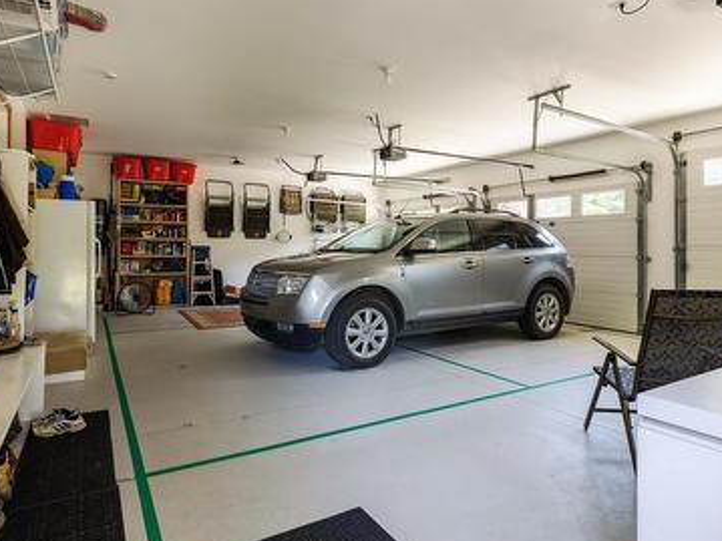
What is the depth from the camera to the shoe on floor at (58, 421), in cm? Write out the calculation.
Edges: (30, 426), (85, 418)
True span parallel to the image plane ≈ 32.3 cm
Span in the image = sqrt((85 - 30)^2 + (426 - 418)^2) = 56 px
Focal length ≈ 420 px
Depth = focal length * true span / span in the image = 420 * 32.3 / 56 = 242.2 cm
